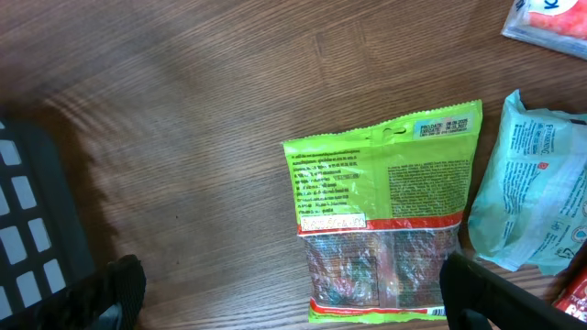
How far should I advance the hand so its fingertips are level with the green packet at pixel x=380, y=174? (Unit: centimetres) I'd say 12.3 centimetres.
Left or right of the claw is the green packet? The answer is right.
